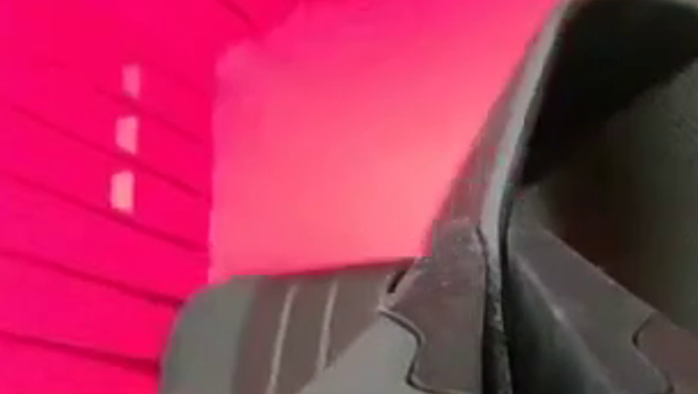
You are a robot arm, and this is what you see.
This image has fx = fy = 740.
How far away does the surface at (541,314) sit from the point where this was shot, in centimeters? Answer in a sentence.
From the lens, the surface at (541,314) is about 7.7 cm away.

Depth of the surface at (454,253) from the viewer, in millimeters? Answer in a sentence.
Along the camera's viewing axis, the surface at (454,253) is 90 mm out.

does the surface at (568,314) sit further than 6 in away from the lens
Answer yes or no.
no

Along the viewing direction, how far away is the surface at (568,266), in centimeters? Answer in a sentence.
Relative to the camera, the surface at (568,266) sits at a depth of 8.5 cm.

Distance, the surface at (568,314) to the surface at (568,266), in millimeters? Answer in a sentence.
The 3D distance between the surface at (568,314) and the surface at (568,266) comes to 14 mm.

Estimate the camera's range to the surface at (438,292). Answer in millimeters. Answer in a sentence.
From the viewpoint of this photo, the surface at (438,292) is 78 mm away.

